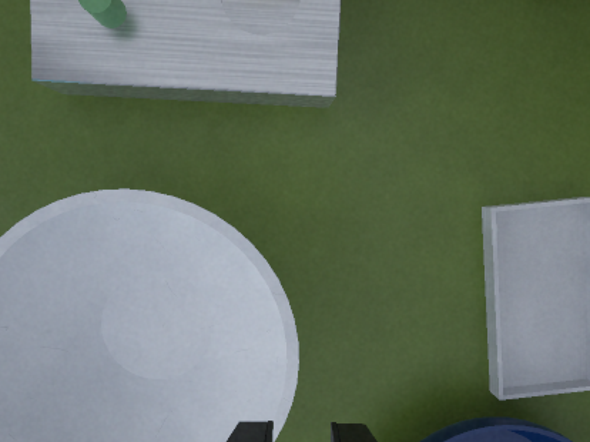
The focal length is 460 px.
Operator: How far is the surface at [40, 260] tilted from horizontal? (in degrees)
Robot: 54 degrees.
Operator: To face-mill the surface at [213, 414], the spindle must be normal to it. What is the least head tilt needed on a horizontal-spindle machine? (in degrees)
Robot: 41 degrees.
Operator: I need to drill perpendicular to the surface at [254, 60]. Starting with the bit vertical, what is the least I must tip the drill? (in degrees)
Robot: 0 degrees.
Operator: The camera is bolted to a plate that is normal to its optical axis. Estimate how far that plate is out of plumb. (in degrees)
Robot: 85 degrees.
